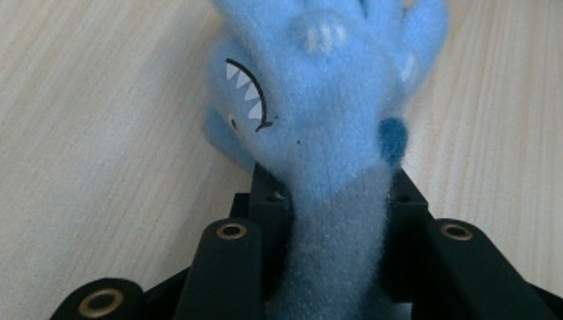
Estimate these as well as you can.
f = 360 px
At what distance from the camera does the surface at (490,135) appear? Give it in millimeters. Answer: 140 millimeters
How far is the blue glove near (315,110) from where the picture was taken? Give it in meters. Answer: 0.086 meters
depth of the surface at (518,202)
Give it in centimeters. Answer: 13.3 centimeters
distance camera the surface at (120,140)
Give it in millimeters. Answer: 112 millimeters
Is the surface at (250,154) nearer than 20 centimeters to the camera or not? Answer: yes
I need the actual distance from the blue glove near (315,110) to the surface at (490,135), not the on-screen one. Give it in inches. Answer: 3.6 inches
